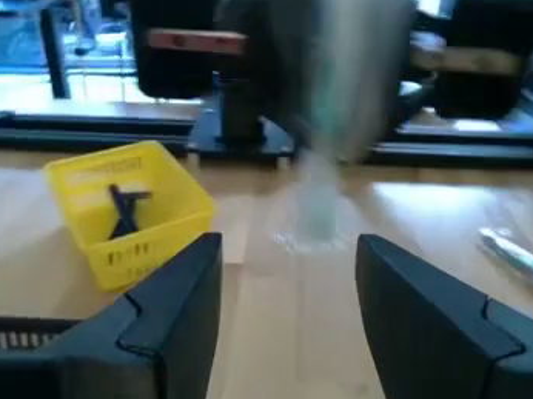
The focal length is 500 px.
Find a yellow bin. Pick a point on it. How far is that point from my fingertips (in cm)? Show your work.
Where the fingertips would meet: at (288, 256), depth ≈ 11.0 cm
Yellow bin: at (139, 165), depth ≈ 51.3 cm
Ahead = object depth - fingertip depth = 51.3 - 11.0 = 40.3 cm
Right of the fingertips ≈ -11.5 cm
Down from the fingertips ≈ -2.2 cm
Distance = sqrt(ahead^2 + right^2 + down^2) = sqrt(40.3^2 + (-11.5)^2 + (-2.2)^2) = 42.0 cm
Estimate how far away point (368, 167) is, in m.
0.58
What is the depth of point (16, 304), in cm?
39.0
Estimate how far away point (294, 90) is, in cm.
19.9
